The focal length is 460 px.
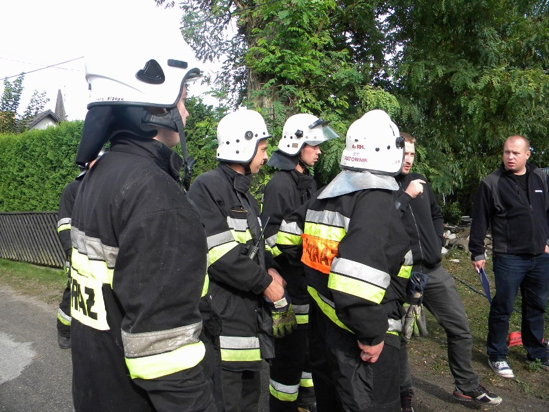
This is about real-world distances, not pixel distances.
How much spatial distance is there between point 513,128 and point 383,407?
266 inches

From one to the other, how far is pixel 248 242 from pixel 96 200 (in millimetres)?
1575

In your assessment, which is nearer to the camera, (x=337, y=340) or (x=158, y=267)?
(x=158, y=267)

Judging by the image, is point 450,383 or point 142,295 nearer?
point 142,295

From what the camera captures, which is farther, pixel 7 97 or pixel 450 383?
pixel 7 97

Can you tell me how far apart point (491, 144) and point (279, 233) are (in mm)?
5921

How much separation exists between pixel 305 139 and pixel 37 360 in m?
3.79

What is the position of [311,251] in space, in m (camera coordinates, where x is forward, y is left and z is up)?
(2.73, -0.22, -0.27)

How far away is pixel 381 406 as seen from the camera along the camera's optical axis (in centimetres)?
237

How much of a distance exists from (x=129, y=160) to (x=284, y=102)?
5678 mm

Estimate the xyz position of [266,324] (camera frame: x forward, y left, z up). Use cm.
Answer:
(303, 5, -78)

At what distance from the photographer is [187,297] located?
4.94 feet

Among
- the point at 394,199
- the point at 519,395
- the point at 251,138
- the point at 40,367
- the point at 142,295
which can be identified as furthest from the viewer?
the point at 40,367

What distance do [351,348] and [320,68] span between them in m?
5.33

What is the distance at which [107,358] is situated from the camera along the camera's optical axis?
1.58 meters

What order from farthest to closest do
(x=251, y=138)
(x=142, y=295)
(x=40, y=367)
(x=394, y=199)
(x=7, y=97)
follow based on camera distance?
(x=7, y=97) > (x=40, y=367) > (x=251, y=138) > (x=394, y=199) > (x=142, y=295)

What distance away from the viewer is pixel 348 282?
2.27 meters

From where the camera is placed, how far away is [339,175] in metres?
2.71

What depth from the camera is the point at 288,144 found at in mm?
4020

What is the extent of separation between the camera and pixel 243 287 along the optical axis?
2.86 m

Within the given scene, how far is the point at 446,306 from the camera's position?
3850 mm

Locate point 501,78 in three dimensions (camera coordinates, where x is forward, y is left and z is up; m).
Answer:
(7.17, -3.54, 1.99)

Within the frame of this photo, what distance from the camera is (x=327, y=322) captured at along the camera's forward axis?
2.69 meters
